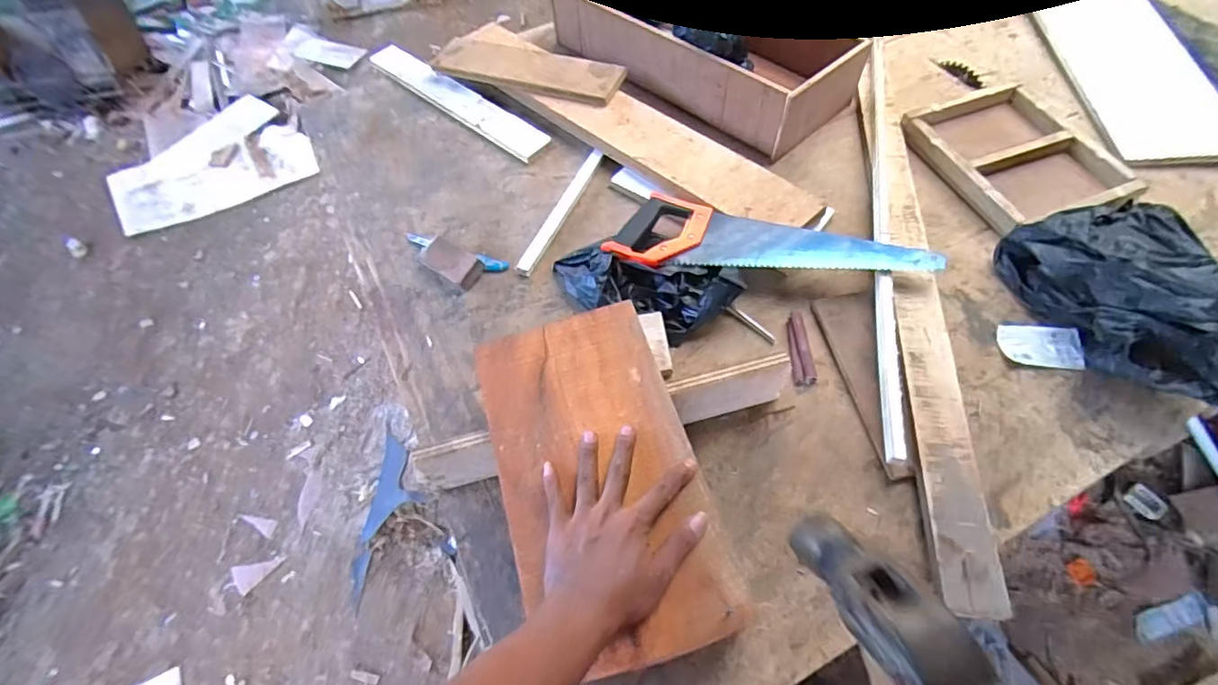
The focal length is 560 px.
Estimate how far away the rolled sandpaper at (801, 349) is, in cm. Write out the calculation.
Opposite edges: (796, 311), (805, 387)
Actual size: about 10.0 cm
Size in pixels = sqrt((805 - 796)^2 + (387 - 311)^2) = 77 px
Distance = focal length * actual size / size in pixels = 560 * 10.0 / 77 = 72.7 cm
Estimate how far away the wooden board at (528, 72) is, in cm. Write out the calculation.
Opposite edges: (439, 52), (619, 88)
Actual size: about 33.0 cm
Size in pixels = sqrt((619 - 439)^2 + (88 - 52)^2) = 184 px
Distance = focal length * actual size / size in pixels = 560 * 33.0 / 184 = 100.4 cm
